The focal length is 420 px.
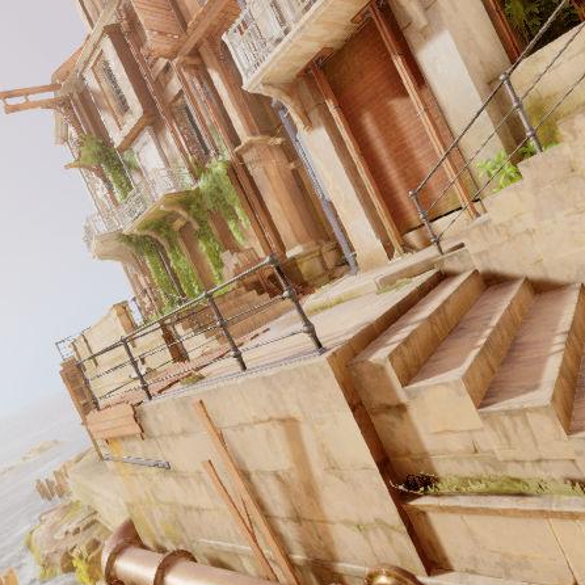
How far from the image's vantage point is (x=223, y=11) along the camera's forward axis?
1407 cm

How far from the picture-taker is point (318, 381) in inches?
146

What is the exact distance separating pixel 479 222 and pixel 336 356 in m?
3.06

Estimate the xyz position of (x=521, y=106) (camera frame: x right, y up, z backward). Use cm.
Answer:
(257, 211, -510)

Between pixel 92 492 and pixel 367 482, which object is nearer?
pixel 367 482

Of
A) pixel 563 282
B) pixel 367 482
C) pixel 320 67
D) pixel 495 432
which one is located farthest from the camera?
pixel 320 67

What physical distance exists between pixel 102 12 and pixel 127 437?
18.2m

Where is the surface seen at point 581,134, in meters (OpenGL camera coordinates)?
(3.01, 1.66, -4.79)

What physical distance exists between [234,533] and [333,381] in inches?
118

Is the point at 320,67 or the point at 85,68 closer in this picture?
the point at 320,67

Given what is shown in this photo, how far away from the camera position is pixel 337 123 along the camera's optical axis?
28.3ft

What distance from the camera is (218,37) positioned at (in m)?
14.8

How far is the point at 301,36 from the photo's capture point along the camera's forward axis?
746 centimetres

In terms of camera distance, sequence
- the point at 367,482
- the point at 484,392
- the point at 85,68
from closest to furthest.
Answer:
the point at 484,392 < the point at 367,482 < the point at 85,68

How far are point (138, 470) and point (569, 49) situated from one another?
352 inches

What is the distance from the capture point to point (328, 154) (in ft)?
29.9

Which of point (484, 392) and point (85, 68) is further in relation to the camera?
point (85, 68)

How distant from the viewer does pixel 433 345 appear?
163 inches

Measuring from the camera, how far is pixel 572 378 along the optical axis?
349 cm

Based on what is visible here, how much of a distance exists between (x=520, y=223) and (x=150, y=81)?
16.4 meters

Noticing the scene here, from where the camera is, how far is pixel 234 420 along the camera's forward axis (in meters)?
4.56

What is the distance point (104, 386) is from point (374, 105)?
47.9 feet

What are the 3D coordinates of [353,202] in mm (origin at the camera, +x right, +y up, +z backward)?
(1239, 1900, -9109)
